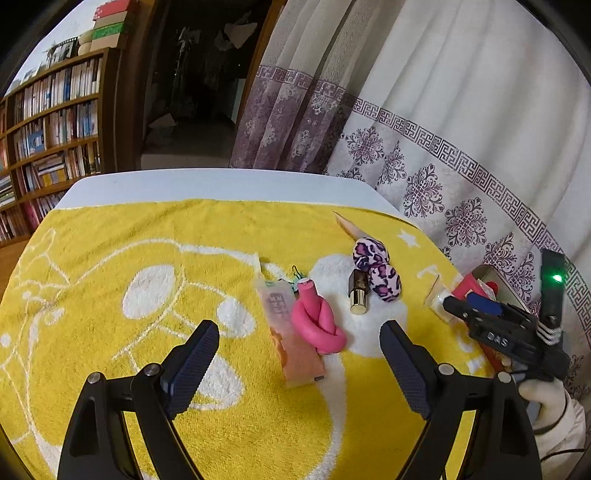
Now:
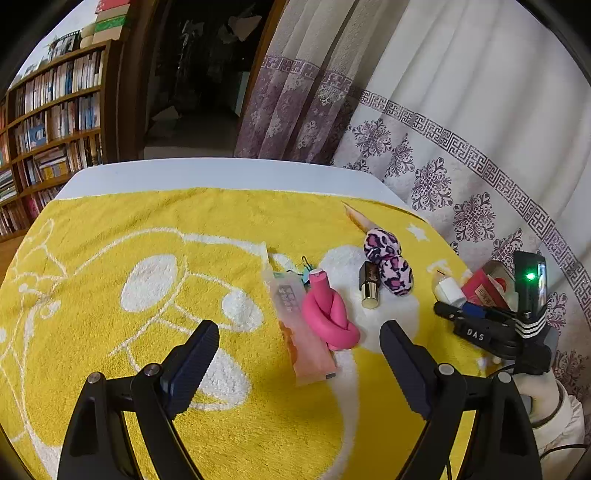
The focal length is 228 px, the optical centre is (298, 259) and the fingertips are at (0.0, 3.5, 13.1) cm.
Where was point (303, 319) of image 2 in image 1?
[292, 325]
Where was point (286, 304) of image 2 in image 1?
[277, 311]
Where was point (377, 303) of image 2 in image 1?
[365, 309]
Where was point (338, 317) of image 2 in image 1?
[326, 323]
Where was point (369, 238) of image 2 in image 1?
[357, 247]
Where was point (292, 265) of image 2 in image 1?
[283, 274]
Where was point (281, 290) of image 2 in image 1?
[272, 297]
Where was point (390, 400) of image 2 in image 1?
[378, 401]
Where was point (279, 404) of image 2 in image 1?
[270, 405]
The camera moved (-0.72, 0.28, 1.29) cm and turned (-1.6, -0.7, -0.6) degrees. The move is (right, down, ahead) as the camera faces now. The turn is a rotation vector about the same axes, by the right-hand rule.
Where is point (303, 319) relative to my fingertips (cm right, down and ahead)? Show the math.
In image 1: (292, 325)
Lens distortion: small
Corrected for the turn = (292, 325) rotated by (1.6, 0.7, 0.6) degrees = (294, 318)
Disparity in x = 294 - 303 = -9 px, too small to triangulate
Depth ≈ 18.6 cm
Right of the camera = (x - centre x) * depth / focal length = (303 - 298) * 18.6 / 228 = 0.4 cm
Down from the camera = (y - centre y) * depth / focal length = (319 - 259) * 18.6 / 228 = 4.9 cm
From the fingertips = (right, down, depth) - fingertips = (0.4, 4.9, 18.6) - (0.0, 3.5, 13.1) = (0.4, 1.4, 5.5) cm
Between the fingers? no
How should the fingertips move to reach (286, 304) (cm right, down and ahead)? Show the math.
In image 1: (277, 311)
Lens distortion: small
Corrected for the turn = (277, 311) rotated by (1.6, 0.7, 0.6) degrees = (279, 304)
Disparity in x = 279 - 286 = -7 px, too small to triangulate
Depth ≈ 19.6 cm
Right of the camera = (x - centre x) * depth / focal length = (286 - 298) * 19.6 / 228 = -1.0 cm
Down from the camera = (y - centre y) * depth / focal length = (304 - 259) * 19.6 / 228 = 3.9 cm
From the fingertips = (right, down, depth) - fingertips = (-1.0, 3.9, 19.6) - (0.0, 3.5, 13.1) = (-1.0, 0.4, 6.5) cm
Between the fingers? no
